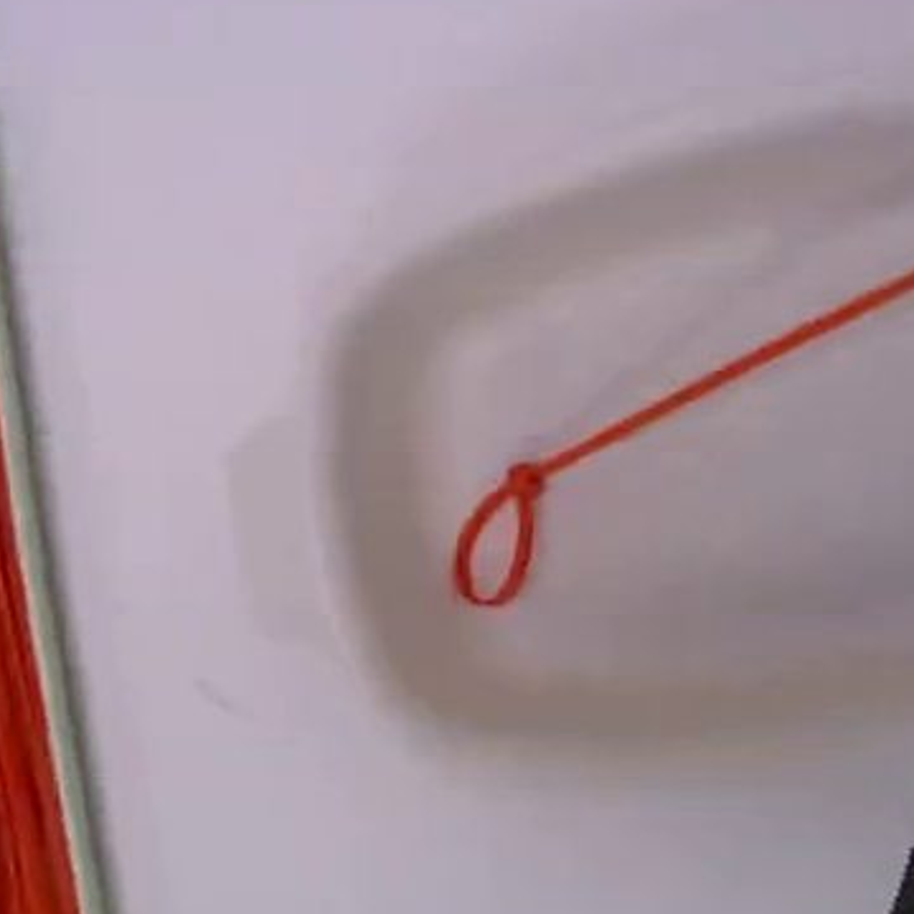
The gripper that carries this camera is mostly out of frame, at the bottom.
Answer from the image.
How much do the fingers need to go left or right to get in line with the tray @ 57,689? Best guess: 12 cm to the left.
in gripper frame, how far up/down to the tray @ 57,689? It's 12 cm down.
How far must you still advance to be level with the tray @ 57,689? 21 cm ahead.
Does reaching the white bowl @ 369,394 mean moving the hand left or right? left
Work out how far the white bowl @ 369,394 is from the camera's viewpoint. Approximately 29 cm.
